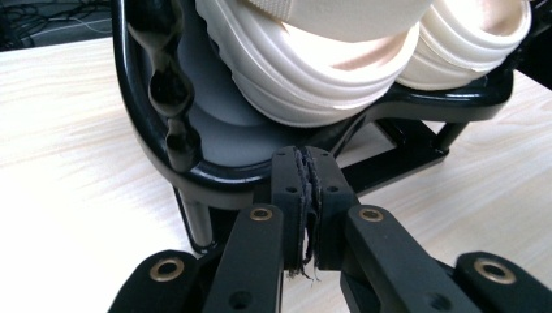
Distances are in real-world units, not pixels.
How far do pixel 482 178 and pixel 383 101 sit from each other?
194mm

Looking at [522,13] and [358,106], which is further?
[522,13]

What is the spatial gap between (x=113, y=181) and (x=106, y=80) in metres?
0.153

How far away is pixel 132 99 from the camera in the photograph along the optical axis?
13.5 centimetres

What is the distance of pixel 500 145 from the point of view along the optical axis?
32.4 cm

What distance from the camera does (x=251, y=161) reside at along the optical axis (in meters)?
0.143

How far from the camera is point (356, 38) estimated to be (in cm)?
11.8

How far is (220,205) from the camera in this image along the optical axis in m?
0.141

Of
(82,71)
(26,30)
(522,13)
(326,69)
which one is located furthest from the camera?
(26,30)

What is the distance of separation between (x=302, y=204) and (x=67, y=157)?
0.270 meters

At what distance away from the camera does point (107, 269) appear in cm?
20.2

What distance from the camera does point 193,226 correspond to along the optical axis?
18.2 cm

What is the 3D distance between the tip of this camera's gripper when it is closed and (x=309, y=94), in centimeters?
3.7

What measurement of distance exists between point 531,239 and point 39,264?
40.0 cm

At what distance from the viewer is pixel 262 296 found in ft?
0.161

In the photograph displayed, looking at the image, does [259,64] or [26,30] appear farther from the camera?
[26,30]

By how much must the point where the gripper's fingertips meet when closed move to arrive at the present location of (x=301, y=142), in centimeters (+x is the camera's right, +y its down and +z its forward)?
(0.4, -1.5, 4.1)

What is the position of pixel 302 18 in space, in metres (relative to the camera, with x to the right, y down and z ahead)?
(0.010, -0.053, 0.108)

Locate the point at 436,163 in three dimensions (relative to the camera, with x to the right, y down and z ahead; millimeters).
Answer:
(167, 7, 292)

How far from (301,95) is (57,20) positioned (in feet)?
6.614

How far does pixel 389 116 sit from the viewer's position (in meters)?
0.187

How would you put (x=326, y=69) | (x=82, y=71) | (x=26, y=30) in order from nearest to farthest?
1. (x=326, y=69)
2. (x=82, y=71)
3. (x=26, y=30)

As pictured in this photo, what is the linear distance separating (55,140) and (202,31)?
0.683ft

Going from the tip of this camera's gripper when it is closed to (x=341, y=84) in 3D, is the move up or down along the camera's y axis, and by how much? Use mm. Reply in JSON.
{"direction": "up", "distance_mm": 38}

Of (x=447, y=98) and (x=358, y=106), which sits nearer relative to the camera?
(x=358, y=106)

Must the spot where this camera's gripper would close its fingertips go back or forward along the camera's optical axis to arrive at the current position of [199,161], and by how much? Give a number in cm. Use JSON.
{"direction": "forward", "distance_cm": 2.1}

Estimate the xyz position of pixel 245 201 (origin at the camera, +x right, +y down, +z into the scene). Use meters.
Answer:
(-0.015, 0.022, 0.139)
